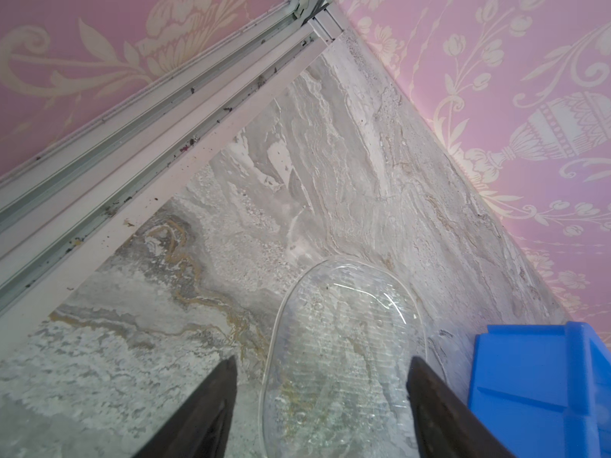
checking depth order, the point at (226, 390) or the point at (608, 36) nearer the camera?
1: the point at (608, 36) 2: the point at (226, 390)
2: the point at (226, 390)
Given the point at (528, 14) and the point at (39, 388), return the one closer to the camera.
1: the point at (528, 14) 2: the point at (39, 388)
2: the point at (39, 388)
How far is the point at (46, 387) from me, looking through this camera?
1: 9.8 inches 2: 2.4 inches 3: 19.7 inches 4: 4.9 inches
4: 4.9 inches
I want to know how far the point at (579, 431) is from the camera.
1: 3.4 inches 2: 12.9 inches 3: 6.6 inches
3: 6.6 inches
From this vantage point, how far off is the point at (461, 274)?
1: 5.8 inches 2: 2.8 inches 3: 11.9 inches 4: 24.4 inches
3: 11.9 inches
